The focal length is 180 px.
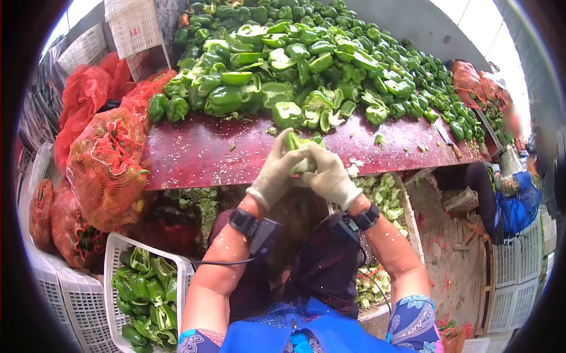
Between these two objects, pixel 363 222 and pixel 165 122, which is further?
pixel 165 122

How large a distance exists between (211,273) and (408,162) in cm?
70.5

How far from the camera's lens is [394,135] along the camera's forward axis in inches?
25.58

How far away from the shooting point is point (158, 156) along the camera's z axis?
1.508 feet

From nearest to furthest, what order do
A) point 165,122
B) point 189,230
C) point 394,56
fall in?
point 165,122, point 189,230, point 394,56

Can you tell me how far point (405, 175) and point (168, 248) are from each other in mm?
1272

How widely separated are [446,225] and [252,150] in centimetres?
129.1

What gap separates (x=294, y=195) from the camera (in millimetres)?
864

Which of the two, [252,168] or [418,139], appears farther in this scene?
[418,139]

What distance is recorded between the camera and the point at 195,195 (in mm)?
785

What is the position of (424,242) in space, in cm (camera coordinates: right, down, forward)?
(78.3, 41.7, 80.1)

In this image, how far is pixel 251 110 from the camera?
573mm

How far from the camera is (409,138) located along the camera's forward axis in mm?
662

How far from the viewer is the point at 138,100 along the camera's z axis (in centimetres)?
49.1

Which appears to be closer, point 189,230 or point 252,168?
point 252,168

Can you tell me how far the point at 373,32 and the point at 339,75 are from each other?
1.631ft

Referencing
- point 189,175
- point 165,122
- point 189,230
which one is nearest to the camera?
point 189,175

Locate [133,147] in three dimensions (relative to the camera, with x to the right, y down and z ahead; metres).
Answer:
(-0.520, -0.080, 0.416)

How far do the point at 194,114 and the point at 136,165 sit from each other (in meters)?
0.270

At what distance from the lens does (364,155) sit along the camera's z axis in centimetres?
56.7

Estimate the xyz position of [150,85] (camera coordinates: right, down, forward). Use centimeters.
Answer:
(-59.1, -36.3, 51.6)

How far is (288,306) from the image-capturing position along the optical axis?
0.324 meters

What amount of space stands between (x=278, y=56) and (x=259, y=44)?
103 mm
